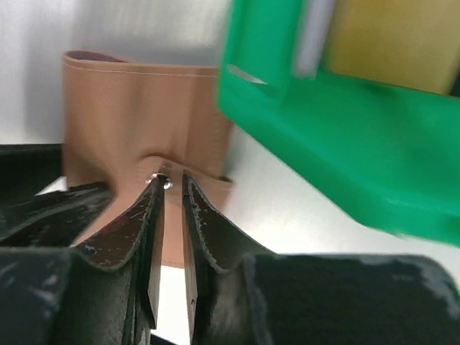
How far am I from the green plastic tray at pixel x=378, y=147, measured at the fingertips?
8.6cm
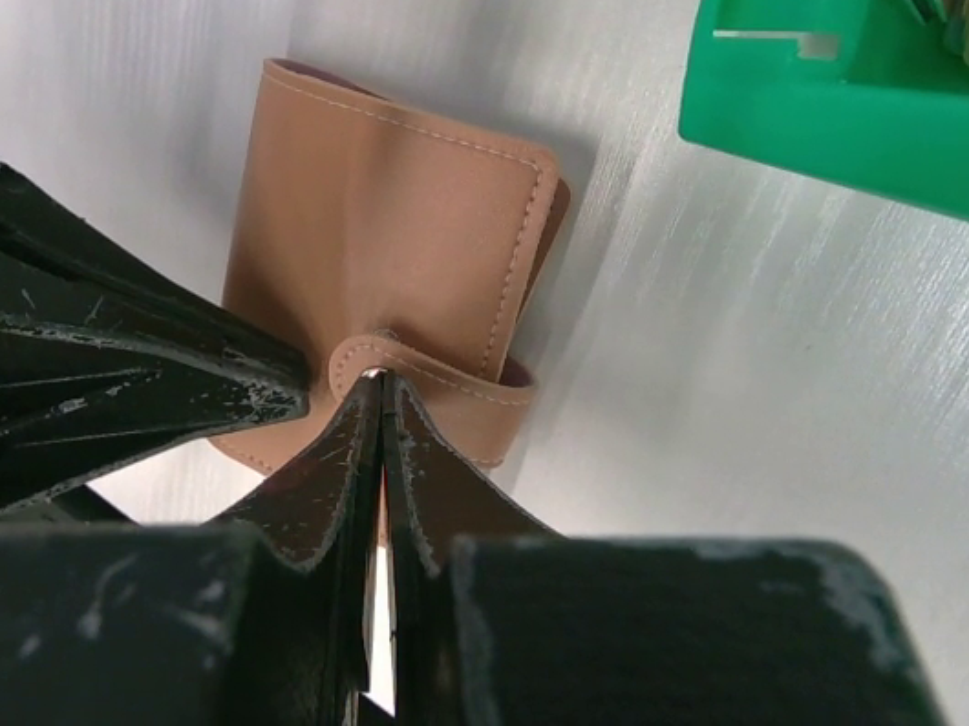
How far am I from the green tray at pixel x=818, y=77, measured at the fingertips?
9.6cm
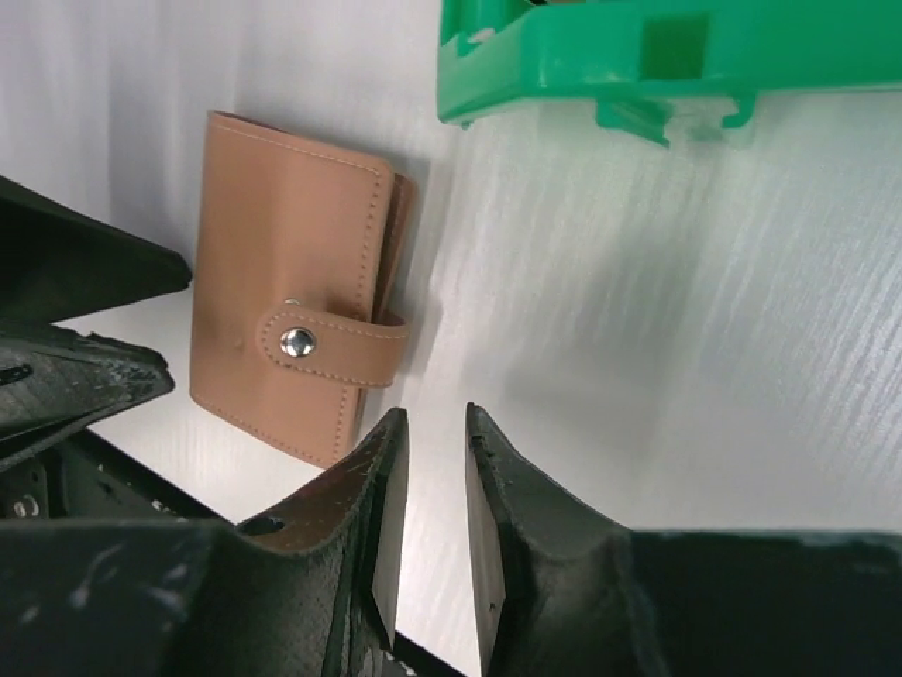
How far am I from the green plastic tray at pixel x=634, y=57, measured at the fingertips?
10.4cm
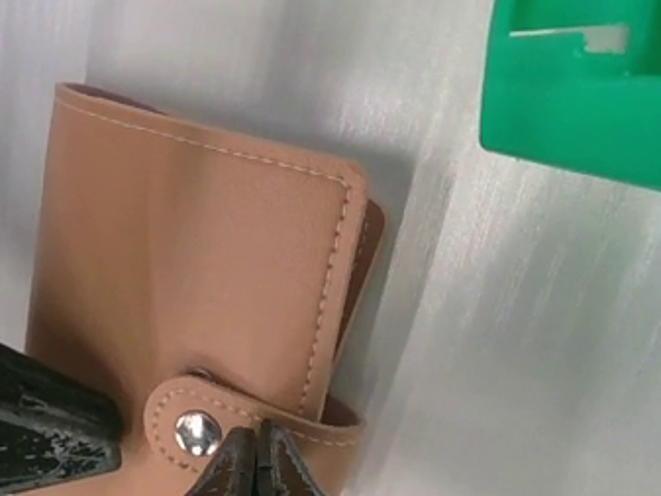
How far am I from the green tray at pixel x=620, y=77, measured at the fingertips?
9.3cm
